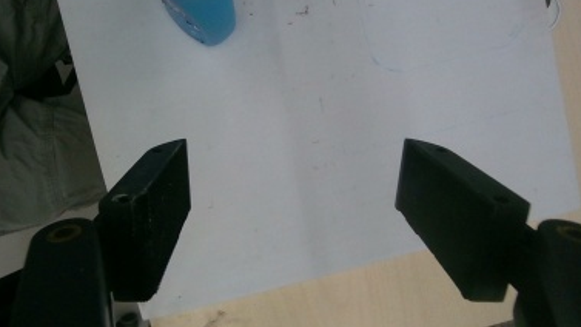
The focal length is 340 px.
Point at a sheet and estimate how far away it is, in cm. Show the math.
Position in the image: (401, 74)
Edge pixels: (95, 140), (550, 26)
Apparent size = sqrt((550 - 95)^2 + (140 - 26)^2) = 469 px
Physical size ≈ 49.8 cm
Distance from the camera = focal length * physical size / apparent size = 340 * 49.8 / 469 = 36.1 cm
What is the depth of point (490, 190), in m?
0.073
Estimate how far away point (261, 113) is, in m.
0.348
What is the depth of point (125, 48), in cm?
33.9
